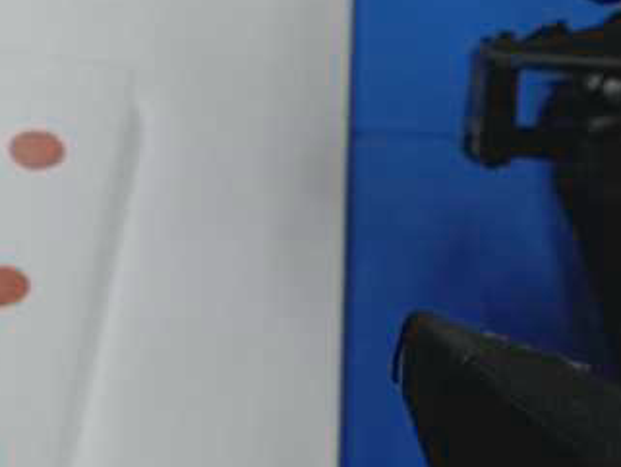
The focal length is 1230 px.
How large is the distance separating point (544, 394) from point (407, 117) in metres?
0.365

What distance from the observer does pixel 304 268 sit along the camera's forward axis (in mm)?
422

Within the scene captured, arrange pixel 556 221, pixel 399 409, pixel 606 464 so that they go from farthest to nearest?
pixel 556 221 → pixel 399 409 → pixel 606 464

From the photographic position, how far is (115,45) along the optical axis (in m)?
0.485

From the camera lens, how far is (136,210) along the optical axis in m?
0.429

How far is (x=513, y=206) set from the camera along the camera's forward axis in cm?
46.0

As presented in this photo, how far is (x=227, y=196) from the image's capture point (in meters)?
0.440

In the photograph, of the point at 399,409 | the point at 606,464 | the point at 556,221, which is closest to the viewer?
the point at 606,464

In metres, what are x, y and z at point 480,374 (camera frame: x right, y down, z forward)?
(0.018, 0.015, 0.134)

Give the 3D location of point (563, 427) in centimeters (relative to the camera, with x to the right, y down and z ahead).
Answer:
(2.3, 1.8, 11.5)

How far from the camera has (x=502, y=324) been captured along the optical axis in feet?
1.385

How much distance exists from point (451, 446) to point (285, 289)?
270 mm

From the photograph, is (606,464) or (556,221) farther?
(556,221)

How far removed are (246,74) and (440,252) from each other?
10.7 centimetres

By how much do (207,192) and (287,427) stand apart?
100 mm

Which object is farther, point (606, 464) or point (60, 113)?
point (60, 113)

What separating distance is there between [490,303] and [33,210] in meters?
0.157

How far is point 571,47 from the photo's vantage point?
1.161 ft

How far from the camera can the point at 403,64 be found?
504 mm

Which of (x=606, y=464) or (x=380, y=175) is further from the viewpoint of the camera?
(x=380, y=175)

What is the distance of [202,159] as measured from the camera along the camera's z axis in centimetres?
45.0

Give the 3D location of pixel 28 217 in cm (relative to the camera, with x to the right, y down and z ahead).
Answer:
(-9.2, -0.5, 39.7)

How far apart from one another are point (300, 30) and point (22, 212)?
15.9 centimetres
